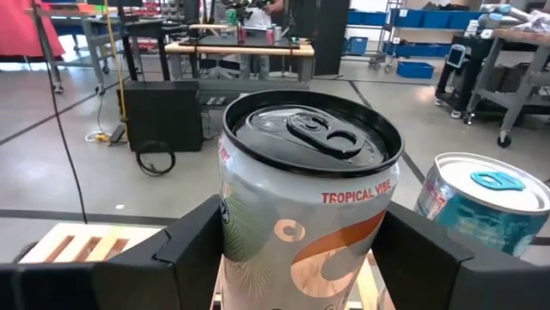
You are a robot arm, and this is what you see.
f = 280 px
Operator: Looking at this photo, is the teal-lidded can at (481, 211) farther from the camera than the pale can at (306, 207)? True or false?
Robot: True.
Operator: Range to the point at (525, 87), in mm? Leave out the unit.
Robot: 2542
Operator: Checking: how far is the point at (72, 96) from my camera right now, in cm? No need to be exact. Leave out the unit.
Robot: 366
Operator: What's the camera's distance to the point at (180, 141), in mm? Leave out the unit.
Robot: 2445
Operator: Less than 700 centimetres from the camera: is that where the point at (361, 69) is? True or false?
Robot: True.
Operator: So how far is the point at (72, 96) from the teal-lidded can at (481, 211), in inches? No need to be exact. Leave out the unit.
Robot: 179
